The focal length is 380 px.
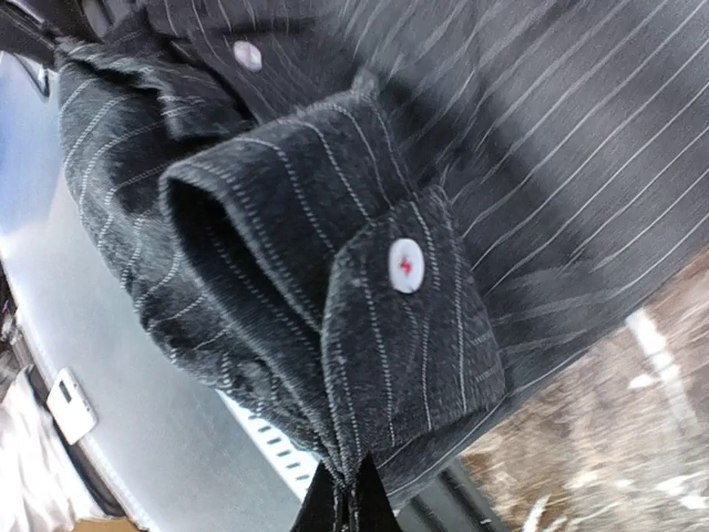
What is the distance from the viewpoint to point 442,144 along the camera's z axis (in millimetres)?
141

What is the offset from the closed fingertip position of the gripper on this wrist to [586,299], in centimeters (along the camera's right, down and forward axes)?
(9.8, -3.8, 3.8)

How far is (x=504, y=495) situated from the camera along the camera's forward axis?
0.571 feet

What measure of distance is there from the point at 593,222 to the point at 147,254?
150 millimetres

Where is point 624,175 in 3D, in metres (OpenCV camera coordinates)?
(0.108, -0.035, 0.116)

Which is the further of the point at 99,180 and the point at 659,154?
the point at 659,154

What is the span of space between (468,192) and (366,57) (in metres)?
0.07

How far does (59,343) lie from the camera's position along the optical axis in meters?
0.37

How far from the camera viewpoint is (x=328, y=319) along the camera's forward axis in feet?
0.23

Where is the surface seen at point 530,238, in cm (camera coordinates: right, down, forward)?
(7.3, -1.1, 13.7)

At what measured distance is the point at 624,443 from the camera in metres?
0.14

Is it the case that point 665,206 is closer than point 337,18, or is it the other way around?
point 665,206

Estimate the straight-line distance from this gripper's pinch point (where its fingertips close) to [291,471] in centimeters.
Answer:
16.9

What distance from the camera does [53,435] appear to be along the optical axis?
555mm

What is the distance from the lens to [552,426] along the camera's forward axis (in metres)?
0.16

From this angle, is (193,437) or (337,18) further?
(193,437)

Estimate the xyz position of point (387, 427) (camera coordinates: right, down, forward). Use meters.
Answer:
(0.010, 0.037, 0.083)

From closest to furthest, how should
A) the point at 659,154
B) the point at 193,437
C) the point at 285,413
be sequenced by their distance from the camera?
1. the point at 285,413
2. the point at 659,154
3. the point at 193,437

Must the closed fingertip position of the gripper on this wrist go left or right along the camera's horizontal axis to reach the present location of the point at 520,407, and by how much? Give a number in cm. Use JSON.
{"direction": "right", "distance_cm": 8.2}

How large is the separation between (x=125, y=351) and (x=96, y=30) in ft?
0.93

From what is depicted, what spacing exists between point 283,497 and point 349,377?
9.16 inches

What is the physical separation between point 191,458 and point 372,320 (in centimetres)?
29.7

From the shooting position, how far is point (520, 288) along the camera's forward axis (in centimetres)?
14.1

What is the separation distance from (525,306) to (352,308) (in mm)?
98

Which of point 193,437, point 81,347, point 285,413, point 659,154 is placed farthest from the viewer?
point 81,347

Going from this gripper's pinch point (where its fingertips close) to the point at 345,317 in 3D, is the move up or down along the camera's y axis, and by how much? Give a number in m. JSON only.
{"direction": "up", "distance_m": 0.042}

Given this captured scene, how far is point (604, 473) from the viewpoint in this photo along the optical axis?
0.482 feet
